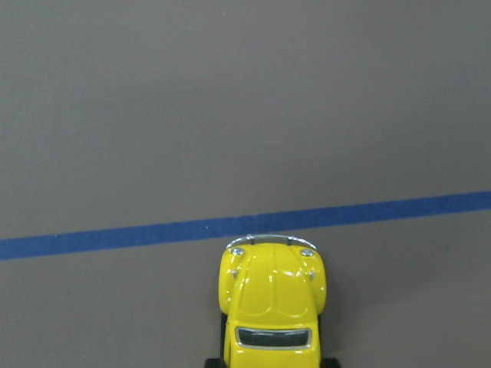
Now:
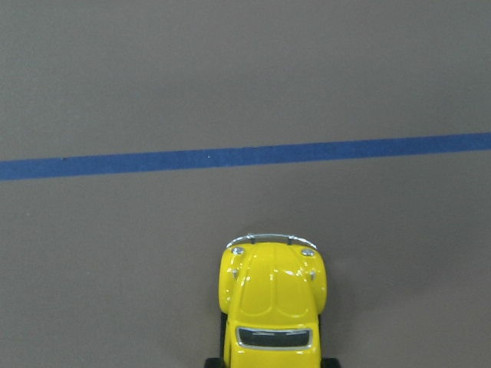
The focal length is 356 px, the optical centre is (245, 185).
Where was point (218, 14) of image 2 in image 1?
[213, 74]
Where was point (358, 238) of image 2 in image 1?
[363, 309]
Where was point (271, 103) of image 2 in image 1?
[269, 167]
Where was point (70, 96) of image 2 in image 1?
[63, 168]
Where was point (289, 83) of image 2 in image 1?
[288, 145]
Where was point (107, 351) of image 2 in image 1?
out of view
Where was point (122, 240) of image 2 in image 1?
[119, 320]
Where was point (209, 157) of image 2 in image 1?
[207, 227]
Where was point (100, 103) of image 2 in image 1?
[95, 175]
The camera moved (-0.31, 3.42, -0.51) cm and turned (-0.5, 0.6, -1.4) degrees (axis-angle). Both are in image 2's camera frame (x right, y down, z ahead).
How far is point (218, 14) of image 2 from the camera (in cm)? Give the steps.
Match in image 1: (213, 74)
Lens distortion: small
Corrected for the turn = (213, 74) rotated by (0.5, -0.6, 1.4) degrees = (212, 70)
Shift in y = 70 - 14 = 56 px
Pixels from centre = 70 - 185 = -115 px
Depth = (focal length · move down - pixels from centre · move ahead) / shift = (356 · 3.42 - (-115) · (-0.51)) / 56 = (1217.52 - 58.65) / 56 = 1158.87 / 56 = 20.7 cm
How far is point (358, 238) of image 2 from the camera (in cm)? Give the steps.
Match in image 1: (363, 309)
Lens distortion: small
Corrected for the turn = (363, 309) rotated by (0.5, -0.6, 1.4) degrees = (356, 308)
Shift in y = 308 - 238 = 70 px
Pixels from centre = 308 - 185 = 123 px
Depth = (focal length · move down - pixels from centre · move ahead) / shift = (356 · 3.42 - 123 · (-0.51)) / 70 = (1217.52 - (-62.73)) / 70 = 1280.25 / 70 = 18.3 cm
